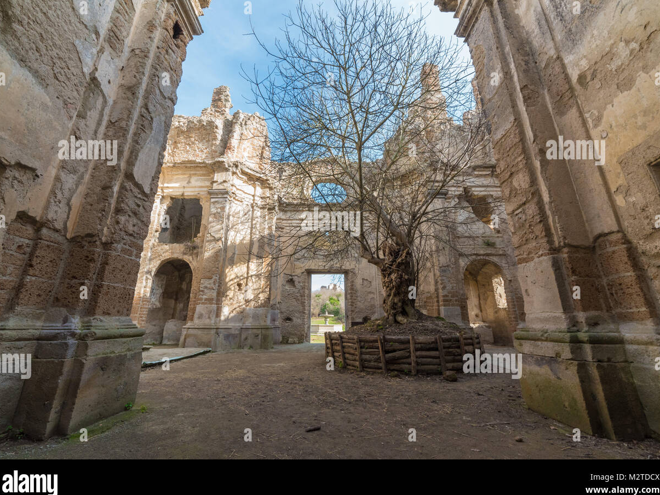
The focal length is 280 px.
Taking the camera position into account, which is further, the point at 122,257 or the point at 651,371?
the point at 122,257

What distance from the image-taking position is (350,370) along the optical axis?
5792 mm

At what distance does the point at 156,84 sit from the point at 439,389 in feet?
19.2

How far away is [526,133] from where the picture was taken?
322 cm

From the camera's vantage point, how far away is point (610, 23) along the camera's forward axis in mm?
2529

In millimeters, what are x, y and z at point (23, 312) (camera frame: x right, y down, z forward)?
(-2585, 551, 2371)

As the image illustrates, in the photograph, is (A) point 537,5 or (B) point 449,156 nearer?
(A) point 537,5

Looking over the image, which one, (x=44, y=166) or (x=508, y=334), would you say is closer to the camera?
(x=44, y=166)

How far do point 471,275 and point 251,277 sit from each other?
33.5 ft

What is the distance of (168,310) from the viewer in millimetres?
13302

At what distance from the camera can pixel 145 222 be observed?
11.5ft

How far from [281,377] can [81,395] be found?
3.18 m

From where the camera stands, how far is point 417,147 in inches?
353

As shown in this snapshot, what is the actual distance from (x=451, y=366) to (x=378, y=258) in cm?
301

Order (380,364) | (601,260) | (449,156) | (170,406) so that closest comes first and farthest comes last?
(601,260) < (170,406) < (380,364) < (449,156)

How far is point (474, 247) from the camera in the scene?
1130 cm

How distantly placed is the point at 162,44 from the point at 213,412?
4.67 m

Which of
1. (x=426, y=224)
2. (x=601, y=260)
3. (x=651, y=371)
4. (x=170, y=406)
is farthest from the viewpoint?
(x=426, y=224)

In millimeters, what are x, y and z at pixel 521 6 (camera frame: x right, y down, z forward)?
(2445, -3074, 3557)

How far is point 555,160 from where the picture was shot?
297 cm

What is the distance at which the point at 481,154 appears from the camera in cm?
1136

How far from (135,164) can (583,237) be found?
486 centimetres

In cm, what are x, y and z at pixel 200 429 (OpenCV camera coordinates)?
(-120, 168, 259)
